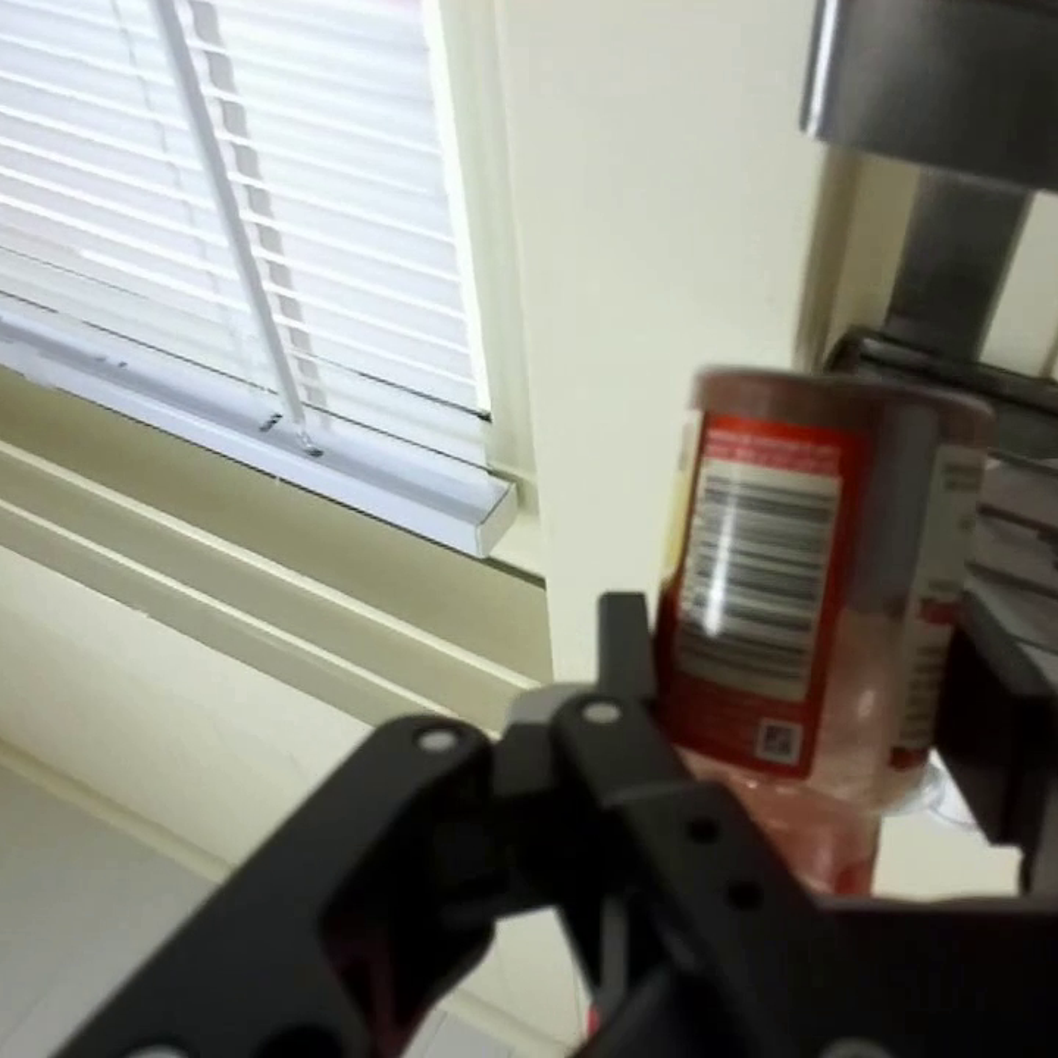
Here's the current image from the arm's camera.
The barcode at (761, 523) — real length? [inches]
1.2in

